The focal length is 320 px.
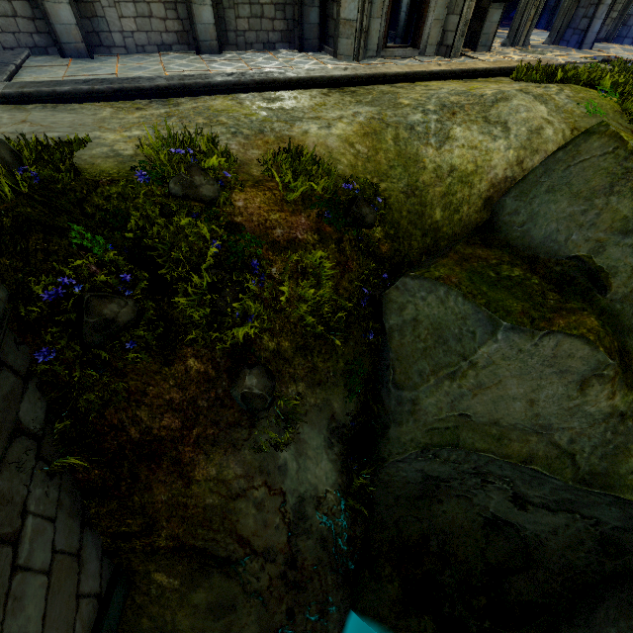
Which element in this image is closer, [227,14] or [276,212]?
[276,212]

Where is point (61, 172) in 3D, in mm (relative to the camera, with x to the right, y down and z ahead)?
(-2838, -1604, 3527)

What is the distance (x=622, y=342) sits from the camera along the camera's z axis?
4543 millimetres

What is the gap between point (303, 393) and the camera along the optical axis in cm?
512

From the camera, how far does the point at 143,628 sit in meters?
4.60

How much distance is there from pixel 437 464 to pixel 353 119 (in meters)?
7.22

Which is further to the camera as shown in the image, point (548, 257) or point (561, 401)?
point (548, 257)

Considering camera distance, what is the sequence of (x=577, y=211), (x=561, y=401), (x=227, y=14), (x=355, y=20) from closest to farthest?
(x=561, y=401) < (x=577, y=211) < (x=355, y=20) < (x=227, y=14)

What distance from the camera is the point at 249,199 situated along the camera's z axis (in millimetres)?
4961

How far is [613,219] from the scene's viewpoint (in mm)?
4668

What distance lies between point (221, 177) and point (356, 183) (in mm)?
2495

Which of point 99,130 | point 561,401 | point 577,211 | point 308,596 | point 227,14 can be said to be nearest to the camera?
point 561,401

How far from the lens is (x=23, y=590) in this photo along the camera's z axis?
97.7 inches

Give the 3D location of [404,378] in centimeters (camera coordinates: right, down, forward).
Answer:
(157, 111, 568)

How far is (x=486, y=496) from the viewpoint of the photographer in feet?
20.8

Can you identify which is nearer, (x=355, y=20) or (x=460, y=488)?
(x=460, y=488)

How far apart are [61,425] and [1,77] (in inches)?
314

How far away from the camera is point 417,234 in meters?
6.37

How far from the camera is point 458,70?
29.4ft

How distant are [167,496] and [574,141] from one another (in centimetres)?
839

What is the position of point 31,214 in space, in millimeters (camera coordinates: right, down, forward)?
(-3071, -1102, 3406)

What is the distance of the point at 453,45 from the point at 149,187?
37.5ft

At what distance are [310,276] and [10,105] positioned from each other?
698 cm
